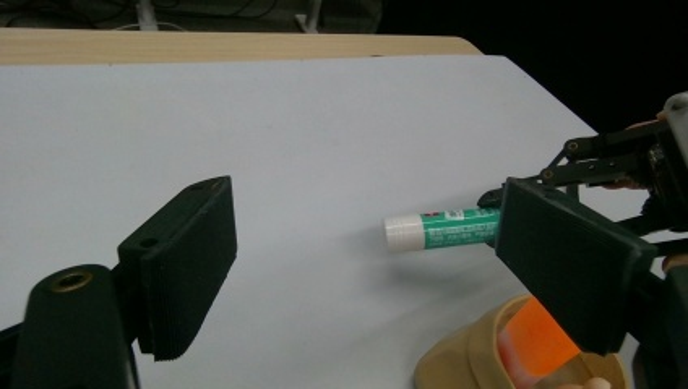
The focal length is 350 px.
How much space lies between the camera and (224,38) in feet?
1.461

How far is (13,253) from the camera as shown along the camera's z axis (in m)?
0.206

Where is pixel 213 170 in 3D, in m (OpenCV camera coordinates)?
(-0.106, -0.019, 0.284)

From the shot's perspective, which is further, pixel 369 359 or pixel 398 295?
pixel 398 295

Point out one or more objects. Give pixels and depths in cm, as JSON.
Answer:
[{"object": "green-and-white glue stick", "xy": [442, 229], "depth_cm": 23.7}]

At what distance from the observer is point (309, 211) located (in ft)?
0.933

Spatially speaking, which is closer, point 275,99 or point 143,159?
point 143,159

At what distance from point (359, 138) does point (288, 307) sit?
19.2cm

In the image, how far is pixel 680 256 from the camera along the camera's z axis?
18.4cm

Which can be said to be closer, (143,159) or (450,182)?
(143,159)

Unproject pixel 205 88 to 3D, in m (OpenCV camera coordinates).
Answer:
(-0.137, -0.106, 0.347)

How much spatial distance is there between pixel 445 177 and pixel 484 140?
0.340ft

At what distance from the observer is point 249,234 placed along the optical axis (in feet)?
0.844

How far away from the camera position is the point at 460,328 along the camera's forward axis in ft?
0.836

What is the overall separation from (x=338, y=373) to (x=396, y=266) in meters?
0.092

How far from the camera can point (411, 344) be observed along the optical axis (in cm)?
23.7

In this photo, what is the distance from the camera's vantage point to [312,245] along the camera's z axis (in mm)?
266

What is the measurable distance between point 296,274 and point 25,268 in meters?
0.158
